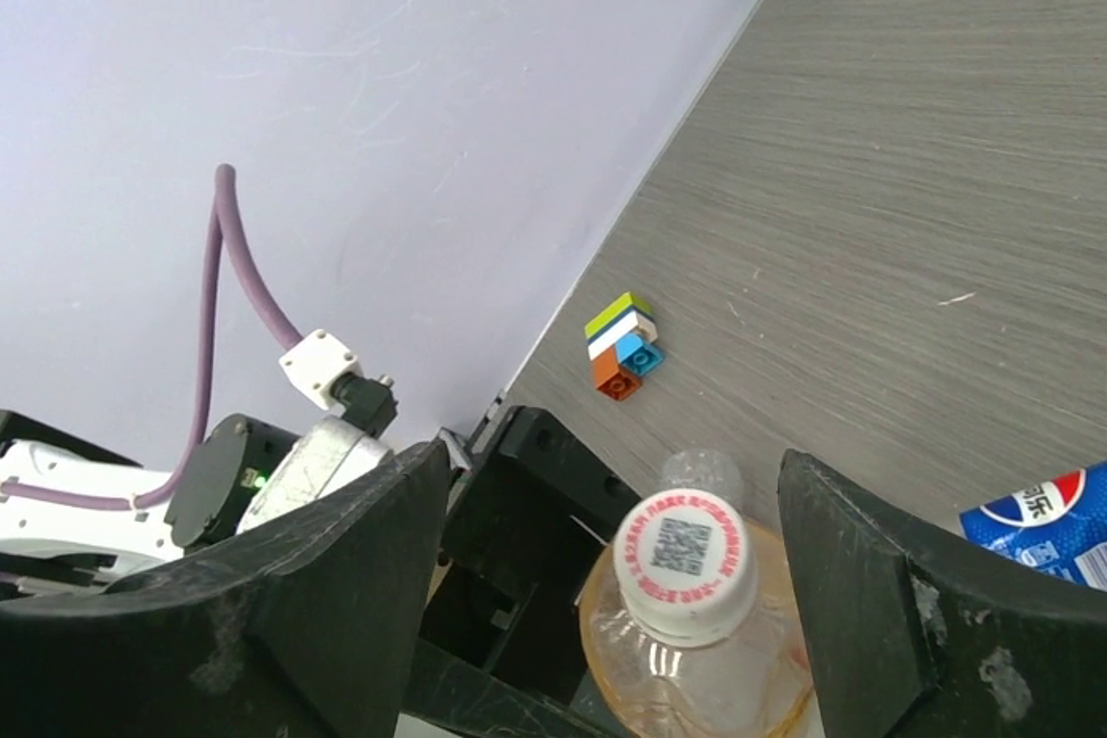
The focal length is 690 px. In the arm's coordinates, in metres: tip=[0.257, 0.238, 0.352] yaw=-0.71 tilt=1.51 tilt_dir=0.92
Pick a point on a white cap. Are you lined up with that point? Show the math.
White cap: pixel (679, 549)
Where the gripper would land if lowered vertically: (1044, 691)
Gap right in the image ~ 0.008 m (measured in the arm's xy plane; from this camera angle, the point appears left of the landing spot)
Gap up in the image ~ -0.017 m (measured in the arm's xy plane; from this camera angle, the point appears above the landing spot)
Image right, in the arm's axes = (cos(yaw), sin(yaw)) = (cos(-0.71), sin(-0.71)) = (0.758, -0.652)
Image up, in the arm's axes = (-sin(yaw), cos(yaw)) = (0.652, 0.758)
Move = gap right * image right + gap up * image up = 0.008 * (0.758, -0.652) + (-0.017) * (0.652, 0.758) = (-0.005, -0.018) m
New position = tip + move = (0.257, 0.238) + (-0.005, -0.018) = (0.252, 0.220) m
Length of the move = sqrt((-0.005)**2 + (-0.018)**2) = 0.019 m
Lined up (within 0.02 m)? 0.019 < 0.02, so yes
